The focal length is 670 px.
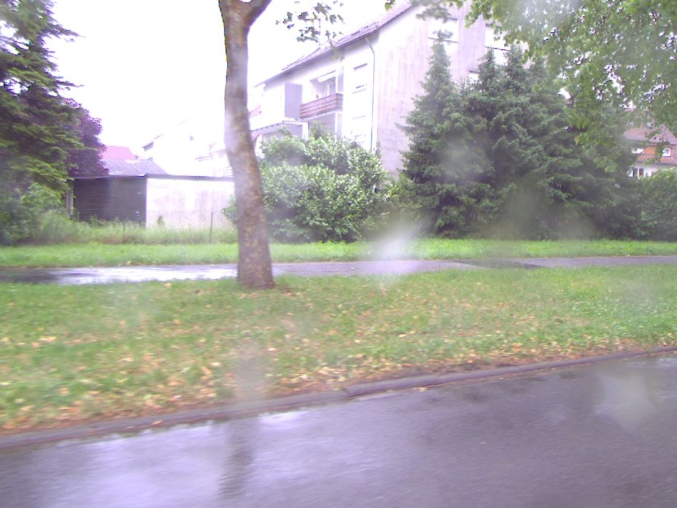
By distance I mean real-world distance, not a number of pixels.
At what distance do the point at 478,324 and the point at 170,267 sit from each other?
23.0 feet

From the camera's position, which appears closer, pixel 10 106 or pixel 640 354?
pixel 640 354

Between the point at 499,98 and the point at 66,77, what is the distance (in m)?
19.6

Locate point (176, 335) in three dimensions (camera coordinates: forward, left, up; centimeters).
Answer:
(689, 163, -78)

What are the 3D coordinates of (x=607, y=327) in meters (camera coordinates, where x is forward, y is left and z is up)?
(7.91, -3.18, -0.83)

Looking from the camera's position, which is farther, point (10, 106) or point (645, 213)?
point (645, 213)

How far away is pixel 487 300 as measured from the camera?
9.76m

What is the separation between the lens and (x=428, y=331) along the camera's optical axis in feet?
24.6

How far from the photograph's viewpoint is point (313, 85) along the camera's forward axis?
4432 centimetres

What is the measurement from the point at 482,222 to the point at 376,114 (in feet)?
27.0

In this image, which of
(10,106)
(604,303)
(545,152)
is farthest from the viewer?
(545,152)

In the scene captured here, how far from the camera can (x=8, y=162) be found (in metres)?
19.5

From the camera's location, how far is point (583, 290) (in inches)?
428

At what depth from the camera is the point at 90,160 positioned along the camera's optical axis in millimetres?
53698

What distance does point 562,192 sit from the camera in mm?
32704

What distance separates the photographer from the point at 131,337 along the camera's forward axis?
6.74 meters

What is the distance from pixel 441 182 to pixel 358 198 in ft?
16.9

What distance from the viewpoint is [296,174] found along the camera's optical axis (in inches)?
1021

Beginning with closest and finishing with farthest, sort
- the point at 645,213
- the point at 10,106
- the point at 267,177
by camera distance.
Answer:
1. the point at 10,106
2. the point at 267,177
3. the point at 645,213

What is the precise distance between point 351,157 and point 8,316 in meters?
21.5

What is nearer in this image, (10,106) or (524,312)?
(524,312)

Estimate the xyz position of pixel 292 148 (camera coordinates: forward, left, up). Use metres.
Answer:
(27.82, 1.88, 4.18)

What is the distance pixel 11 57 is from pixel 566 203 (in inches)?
1014
